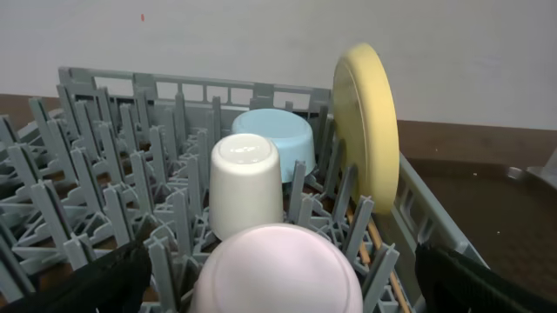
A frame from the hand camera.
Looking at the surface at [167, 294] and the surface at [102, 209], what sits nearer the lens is the surface at [167, 294].
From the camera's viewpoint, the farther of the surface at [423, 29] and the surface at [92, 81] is the surface at [423, 29].
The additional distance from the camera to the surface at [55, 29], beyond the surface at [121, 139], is 85 mm.
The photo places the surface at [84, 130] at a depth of 392 mm.
